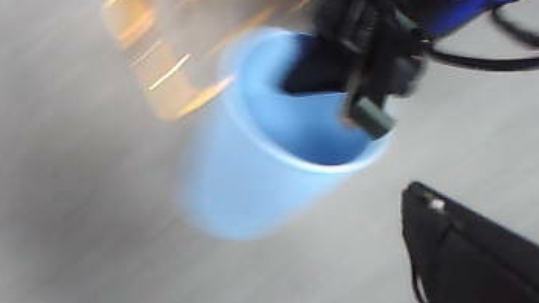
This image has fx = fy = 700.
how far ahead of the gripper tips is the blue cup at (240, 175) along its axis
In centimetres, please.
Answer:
about 24.4 centimetres
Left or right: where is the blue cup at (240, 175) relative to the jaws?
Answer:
right
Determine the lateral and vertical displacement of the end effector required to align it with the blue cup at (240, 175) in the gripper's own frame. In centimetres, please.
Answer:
3.1 centimetres right, then 13.0 centimetres down
